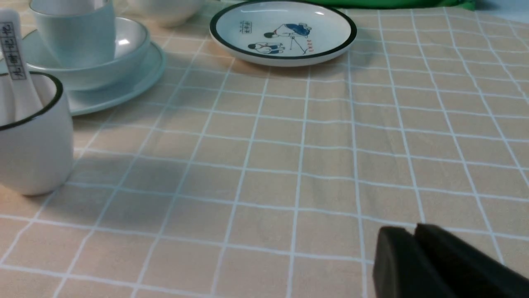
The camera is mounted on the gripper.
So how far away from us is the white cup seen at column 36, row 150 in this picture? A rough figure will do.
~10 in.
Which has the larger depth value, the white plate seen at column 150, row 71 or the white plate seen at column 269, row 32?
The white plate seen at column 269, row 32.
